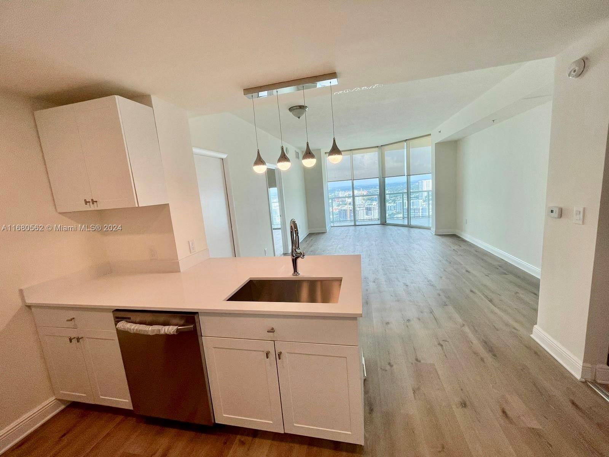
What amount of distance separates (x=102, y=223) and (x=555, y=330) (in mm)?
3933

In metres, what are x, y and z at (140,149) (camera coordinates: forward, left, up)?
(1.81, 1.18, 0.56)

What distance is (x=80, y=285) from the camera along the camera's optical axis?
1.98 meters

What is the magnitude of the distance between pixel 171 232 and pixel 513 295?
388cm

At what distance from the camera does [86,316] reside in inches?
65.1

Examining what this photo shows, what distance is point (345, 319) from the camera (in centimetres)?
126

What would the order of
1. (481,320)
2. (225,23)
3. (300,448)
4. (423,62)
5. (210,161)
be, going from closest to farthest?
(225,23) → (300,448) → (423,62) → (481,320) → (210,161)

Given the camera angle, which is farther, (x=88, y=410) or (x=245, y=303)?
(x=88, y=410)

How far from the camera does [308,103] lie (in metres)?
3.49

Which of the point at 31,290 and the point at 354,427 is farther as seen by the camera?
the point at 31,290

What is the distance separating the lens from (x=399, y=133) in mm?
6395

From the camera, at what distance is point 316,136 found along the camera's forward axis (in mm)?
6098

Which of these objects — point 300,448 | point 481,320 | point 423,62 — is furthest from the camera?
point 481,320

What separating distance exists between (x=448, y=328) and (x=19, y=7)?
3.51 meters

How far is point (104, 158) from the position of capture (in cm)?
173

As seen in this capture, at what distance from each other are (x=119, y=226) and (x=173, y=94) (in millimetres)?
1224

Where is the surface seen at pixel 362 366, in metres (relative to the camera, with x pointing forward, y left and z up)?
(1.88, -0.44, -1.03)

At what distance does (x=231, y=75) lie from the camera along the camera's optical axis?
5.79 ft

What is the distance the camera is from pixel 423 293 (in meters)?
3.28

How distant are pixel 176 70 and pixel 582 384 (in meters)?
3.47

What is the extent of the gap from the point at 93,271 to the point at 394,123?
5.43 meters

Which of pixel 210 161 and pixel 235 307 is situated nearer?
pixel 235 307

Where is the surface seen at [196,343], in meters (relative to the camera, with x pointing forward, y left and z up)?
(1.47, 0.63, -0.67)
